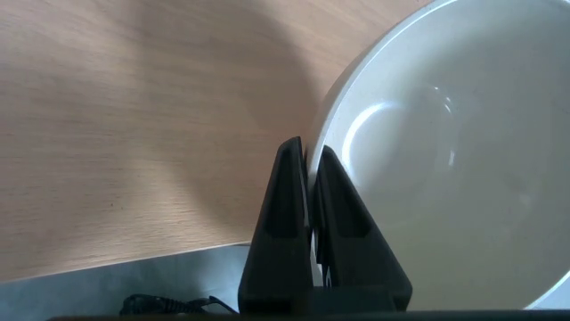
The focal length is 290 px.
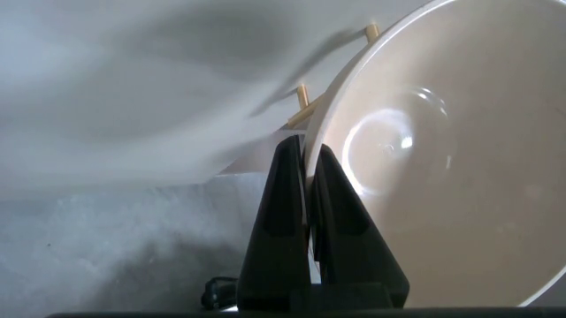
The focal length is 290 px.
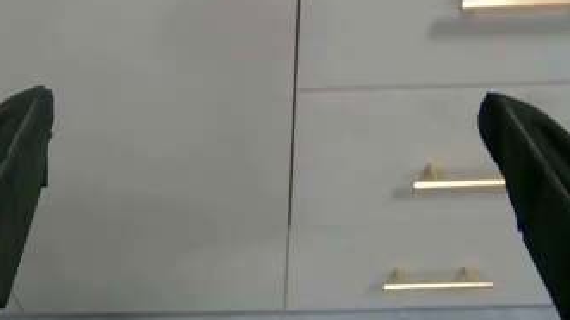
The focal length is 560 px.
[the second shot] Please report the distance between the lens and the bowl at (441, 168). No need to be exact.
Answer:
~8 inches
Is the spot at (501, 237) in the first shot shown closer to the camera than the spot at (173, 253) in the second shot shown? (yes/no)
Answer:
yes
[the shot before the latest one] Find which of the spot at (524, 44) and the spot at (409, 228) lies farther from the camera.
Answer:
the spot at (409, 228)
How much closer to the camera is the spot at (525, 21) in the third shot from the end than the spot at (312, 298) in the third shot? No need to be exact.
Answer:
24 inches
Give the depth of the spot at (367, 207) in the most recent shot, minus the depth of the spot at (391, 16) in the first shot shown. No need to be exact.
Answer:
11 inches
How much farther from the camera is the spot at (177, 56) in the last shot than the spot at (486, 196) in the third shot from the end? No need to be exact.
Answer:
10 inches
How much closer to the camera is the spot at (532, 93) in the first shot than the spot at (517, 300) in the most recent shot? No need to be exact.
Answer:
25 inches
